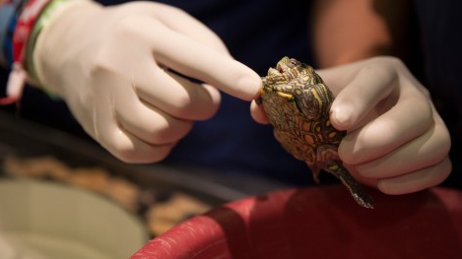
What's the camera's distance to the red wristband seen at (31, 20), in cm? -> That's 70.5 cm.
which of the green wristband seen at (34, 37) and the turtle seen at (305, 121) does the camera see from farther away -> The green wristband, by depth.
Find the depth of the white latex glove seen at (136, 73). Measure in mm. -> Close to 621 mm.
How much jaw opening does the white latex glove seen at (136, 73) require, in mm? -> Looks like 107 mm.
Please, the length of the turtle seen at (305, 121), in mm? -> Approximately 98 mm.
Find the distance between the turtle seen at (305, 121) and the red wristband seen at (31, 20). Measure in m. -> Approximately 0.269 m.
